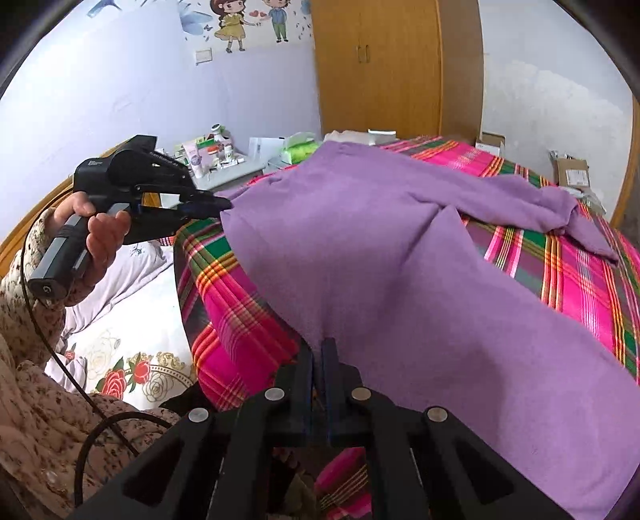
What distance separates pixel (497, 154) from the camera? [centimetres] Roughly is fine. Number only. 93
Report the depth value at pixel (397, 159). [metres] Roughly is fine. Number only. 0.37
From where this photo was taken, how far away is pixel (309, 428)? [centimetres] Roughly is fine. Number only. 7
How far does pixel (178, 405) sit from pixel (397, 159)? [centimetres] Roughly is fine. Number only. 49
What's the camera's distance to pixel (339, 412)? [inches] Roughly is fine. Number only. 3
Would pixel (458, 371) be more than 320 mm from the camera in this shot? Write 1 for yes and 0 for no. 0
